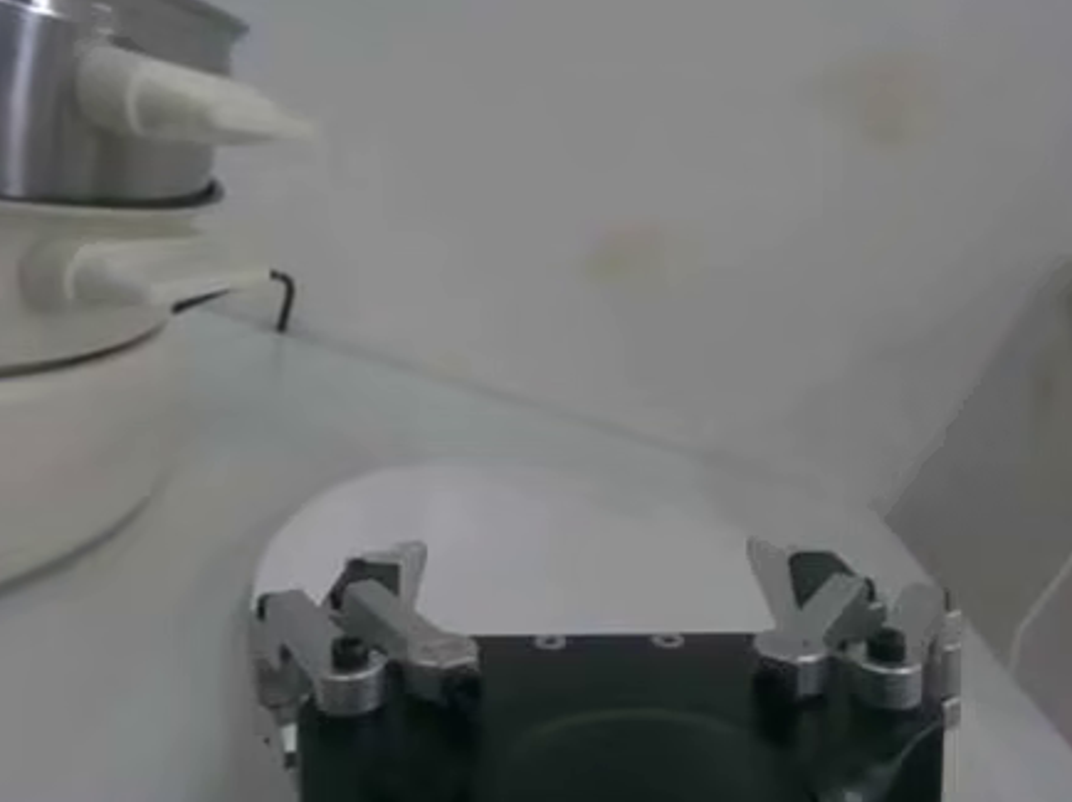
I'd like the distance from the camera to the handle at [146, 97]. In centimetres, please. Its depth is about 24.6 centimetres.
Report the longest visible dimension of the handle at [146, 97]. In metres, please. Best guess, 0.076 metres.
